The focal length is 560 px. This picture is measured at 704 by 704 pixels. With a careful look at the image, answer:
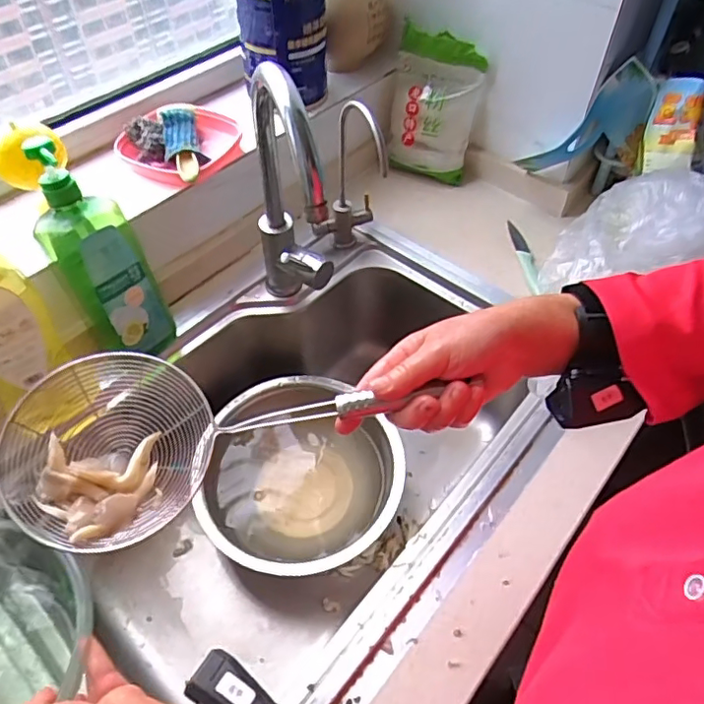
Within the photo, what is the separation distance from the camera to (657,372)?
15.74 inches

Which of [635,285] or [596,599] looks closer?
[596,599]

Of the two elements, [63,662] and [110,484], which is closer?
[110,484]

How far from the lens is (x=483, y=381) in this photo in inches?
16.07

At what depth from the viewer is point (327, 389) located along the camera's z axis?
843mm

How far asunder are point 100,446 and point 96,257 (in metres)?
0.238

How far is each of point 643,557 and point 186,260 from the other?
2.151 feet

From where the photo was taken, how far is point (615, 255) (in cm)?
66.4

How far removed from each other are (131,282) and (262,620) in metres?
0.457

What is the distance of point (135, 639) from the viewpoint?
71.3 centimetres

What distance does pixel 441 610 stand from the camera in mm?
551

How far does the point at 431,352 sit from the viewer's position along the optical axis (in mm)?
398

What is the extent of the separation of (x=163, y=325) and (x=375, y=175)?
0.433 meters

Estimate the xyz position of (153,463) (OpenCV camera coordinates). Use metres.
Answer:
(-0.156, 0.086, 0.445)

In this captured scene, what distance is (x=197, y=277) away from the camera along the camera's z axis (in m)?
0.798

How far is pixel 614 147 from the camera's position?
0.842 metres

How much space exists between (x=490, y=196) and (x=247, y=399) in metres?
0.509

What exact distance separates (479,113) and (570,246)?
296 mm

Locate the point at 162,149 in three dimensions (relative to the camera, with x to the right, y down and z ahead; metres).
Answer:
(-0.248, -0.267, 0.730)

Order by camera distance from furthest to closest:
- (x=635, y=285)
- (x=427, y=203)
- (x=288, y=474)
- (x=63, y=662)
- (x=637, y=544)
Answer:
(x=427, y=203)
(x=288, y=474)
(x=63, y=662)
(x=635, y=285)
(x=637, y=544)

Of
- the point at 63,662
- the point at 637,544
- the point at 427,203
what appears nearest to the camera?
the point at 637,544

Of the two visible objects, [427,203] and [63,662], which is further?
[427,203]

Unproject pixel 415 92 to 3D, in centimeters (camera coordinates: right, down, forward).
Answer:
(9.9, -40.9, 87.0)
